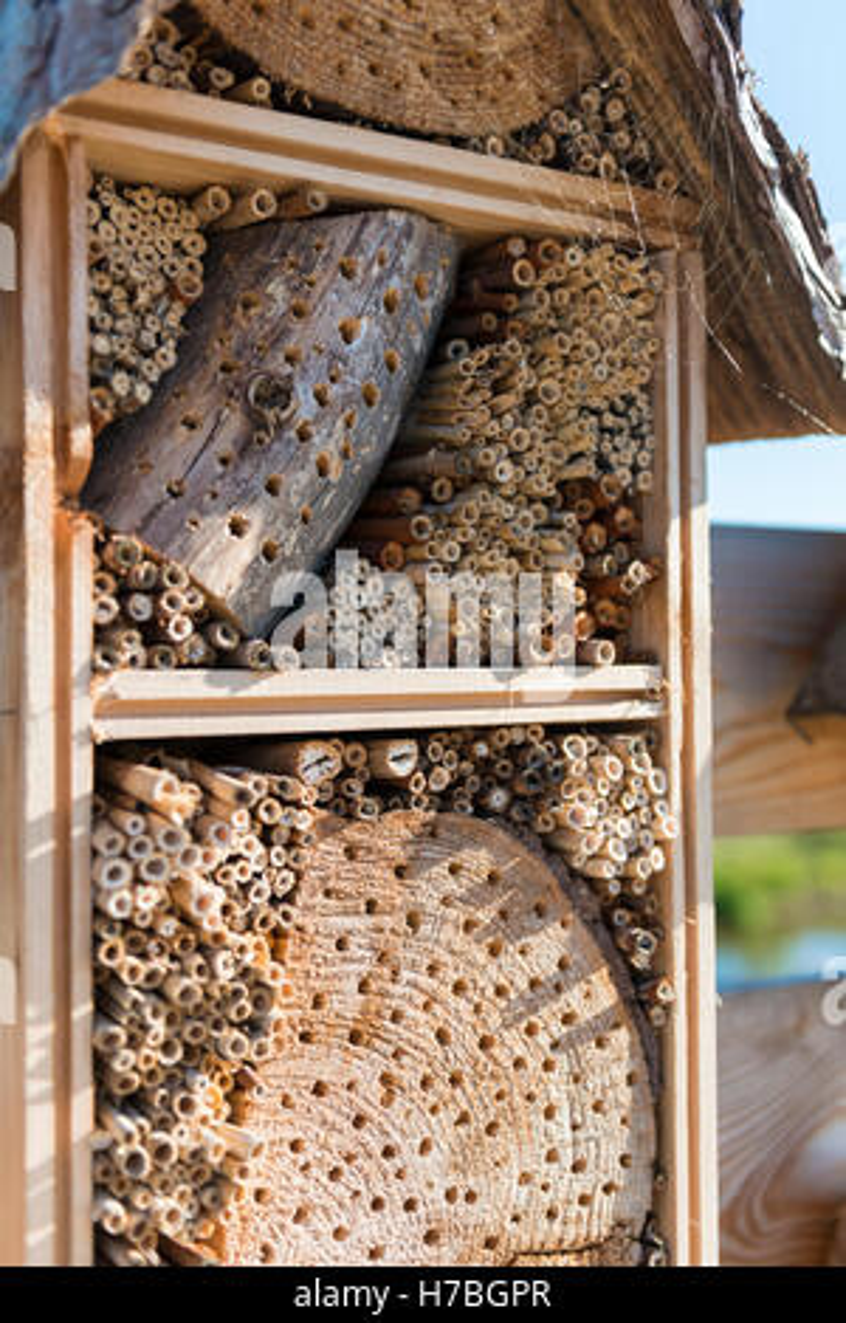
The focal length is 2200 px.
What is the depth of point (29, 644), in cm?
108.3
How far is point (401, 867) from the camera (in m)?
1.233
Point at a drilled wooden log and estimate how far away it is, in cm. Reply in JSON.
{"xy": [444, 1062], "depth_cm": 124.8}
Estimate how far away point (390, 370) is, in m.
1.232
